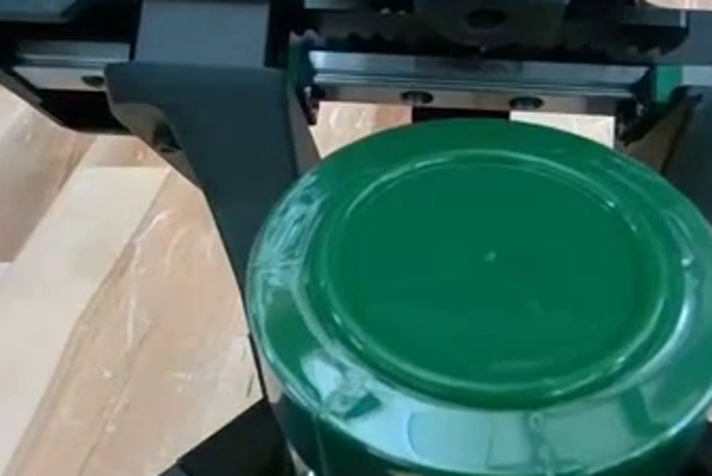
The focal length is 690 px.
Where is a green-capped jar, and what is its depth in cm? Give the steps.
Location: (497, 322)
Opposite edges: (264, 226), (700, 431)
Apparent size = sqrt((700 - 264)^2 + (431 - 226)^2) = 482 px
Actual size: about 4.6 cm
Depth = focal length * actual size / apparent size = 690 * 4.6 / 482 = 6.6 cm
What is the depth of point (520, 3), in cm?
10.2
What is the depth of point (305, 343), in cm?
6.3
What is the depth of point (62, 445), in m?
0.19
